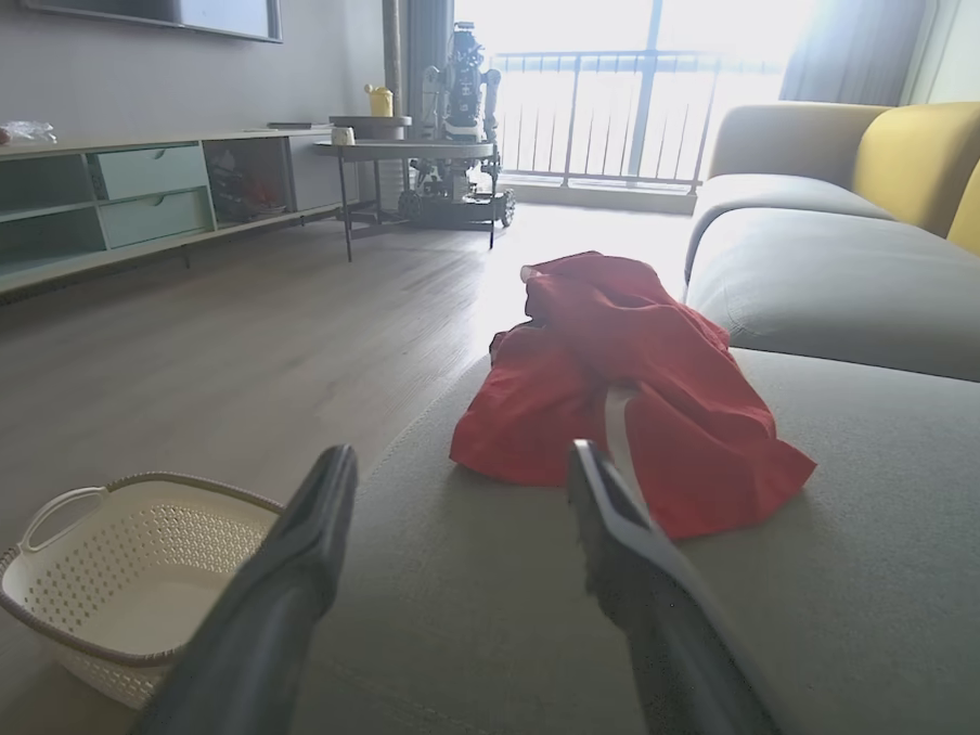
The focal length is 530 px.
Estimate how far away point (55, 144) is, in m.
1.481
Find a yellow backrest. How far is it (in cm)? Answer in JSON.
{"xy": [923, 144], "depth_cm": 150.1}
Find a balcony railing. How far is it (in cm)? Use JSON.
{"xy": [610, 115], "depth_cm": 336.9}
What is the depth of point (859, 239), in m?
1.059
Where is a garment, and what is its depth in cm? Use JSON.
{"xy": [615, 372], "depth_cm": 34.2}
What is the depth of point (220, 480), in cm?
97.1
